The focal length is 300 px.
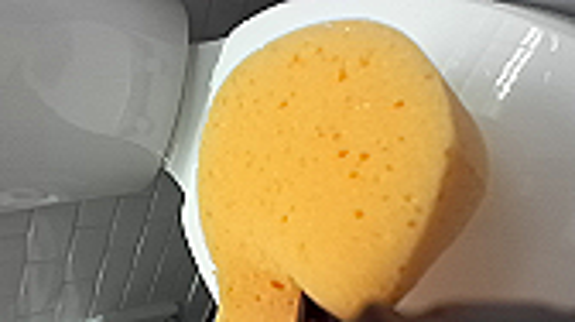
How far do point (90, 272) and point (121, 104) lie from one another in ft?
1.753

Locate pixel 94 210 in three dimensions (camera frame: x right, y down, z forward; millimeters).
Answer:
(-412, 104, 661)

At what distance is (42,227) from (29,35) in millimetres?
437

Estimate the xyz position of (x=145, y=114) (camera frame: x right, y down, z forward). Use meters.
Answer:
(-0.192, -0.070, 0.427)

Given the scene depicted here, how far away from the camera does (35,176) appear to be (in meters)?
0.402

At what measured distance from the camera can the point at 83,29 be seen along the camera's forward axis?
1.182ft

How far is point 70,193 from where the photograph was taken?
0.442 metres

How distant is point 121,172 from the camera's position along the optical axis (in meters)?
0.459

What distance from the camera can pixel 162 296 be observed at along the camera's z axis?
36.92 inches

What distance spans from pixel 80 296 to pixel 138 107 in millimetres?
602

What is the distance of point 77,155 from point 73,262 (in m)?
0.412

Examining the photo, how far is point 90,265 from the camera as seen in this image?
2.356 feet

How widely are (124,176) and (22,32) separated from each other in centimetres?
22.0

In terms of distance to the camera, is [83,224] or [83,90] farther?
[83,224]

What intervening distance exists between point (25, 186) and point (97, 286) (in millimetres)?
472

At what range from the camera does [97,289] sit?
0.766 metres

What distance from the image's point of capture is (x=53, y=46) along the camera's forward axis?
350mm

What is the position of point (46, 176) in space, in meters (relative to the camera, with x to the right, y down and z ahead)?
(-0.321, 0.018, 0.409)

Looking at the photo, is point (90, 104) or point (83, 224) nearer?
point (90, 104)

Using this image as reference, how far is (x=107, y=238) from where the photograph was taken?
0.715 meters

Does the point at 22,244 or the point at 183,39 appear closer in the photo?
the point at 183,39
